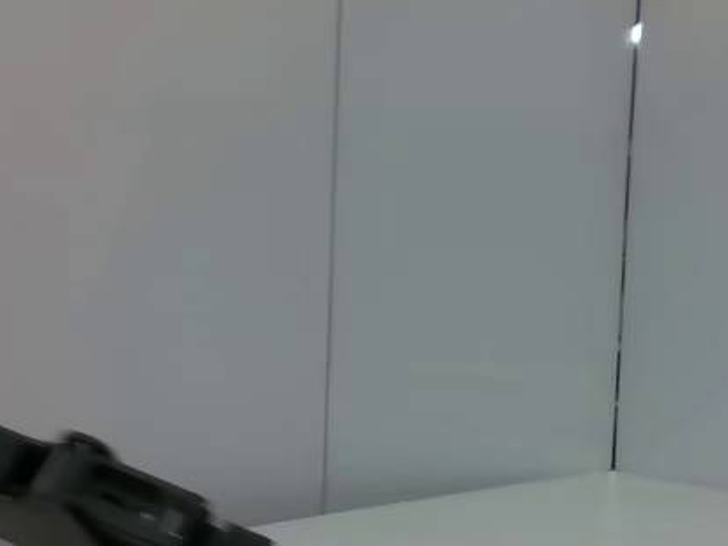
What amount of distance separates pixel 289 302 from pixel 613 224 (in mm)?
438

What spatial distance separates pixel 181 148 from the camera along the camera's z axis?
94.5 cm

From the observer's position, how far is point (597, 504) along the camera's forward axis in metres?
1.051

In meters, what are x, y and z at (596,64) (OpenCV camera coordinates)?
(0.262, -0.235, 1.220)

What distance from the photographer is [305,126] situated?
3.332 feet

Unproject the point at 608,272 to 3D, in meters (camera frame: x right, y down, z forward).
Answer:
(0.285, -0.001, 1.242)

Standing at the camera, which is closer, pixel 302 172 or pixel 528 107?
pixel 302 172

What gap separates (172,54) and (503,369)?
1.579 feet

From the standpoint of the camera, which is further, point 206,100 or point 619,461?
point 619,461

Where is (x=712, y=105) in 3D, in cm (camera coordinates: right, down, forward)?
(38.1, -18.2, 117.1)

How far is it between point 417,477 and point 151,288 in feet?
1.149

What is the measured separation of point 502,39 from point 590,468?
0.498 meters

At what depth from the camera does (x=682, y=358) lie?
1.184 m

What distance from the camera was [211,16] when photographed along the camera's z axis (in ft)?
3.148

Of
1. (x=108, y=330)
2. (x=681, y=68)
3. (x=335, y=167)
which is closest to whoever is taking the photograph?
(x=108, y=330)

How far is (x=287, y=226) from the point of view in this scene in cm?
100.7

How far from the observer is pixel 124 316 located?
919 mm

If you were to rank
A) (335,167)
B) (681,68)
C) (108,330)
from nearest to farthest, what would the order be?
(108,330), (335,167), (681,68)

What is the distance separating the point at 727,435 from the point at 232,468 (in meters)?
0.538

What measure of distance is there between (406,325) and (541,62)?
13.03 inches

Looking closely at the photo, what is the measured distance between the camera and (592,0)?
1215 mm

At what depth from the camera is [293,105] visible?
100.8 cm
